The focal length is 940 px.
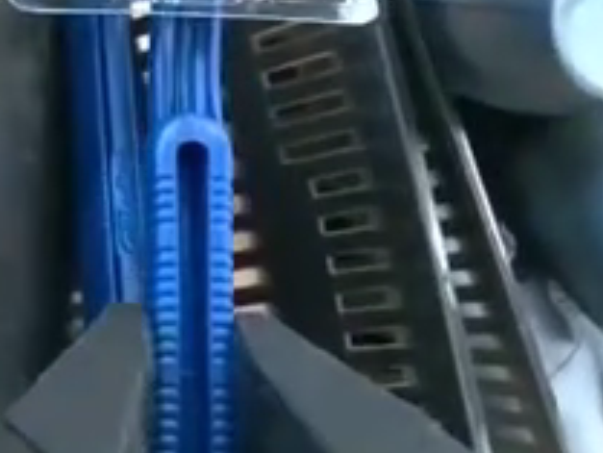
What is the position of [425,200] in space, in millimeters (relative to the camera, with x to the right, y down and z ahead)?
(20, -5, 168)

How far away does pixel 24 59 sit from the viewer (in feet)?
0.571

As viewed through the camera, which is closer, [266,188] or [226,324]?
[226,324]

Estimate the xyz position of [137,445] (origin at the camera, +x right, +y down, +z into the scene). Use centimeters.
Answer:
(-1.4, 1.8, 7.7)

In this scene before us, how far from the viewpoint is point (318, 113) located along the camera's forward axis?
17.1 cm

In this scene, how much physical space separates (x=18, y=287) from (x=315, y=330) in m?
0.055

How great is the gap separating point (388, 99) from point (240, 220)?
38mm

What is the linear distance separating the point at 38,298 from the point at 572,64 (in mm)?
102

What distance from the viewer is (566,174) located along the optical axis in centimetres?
21.4

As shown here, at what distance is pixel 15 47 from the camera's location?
17.3 cm

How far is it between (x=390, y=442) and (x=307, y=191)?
3.98 inches

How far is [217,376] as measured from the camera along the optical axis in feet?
0.325

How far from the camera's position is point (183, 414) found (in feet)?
0.320

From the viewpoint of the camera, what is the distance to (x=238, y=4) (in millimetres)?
106

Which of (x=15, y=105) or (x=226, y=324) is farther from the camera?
(x=15, y=105)

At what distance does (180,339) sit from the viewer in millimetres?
99

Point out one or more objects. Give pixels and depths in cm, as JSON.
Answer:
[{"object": "thin blue razor", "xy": [188, 90], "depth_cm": 10.3}]
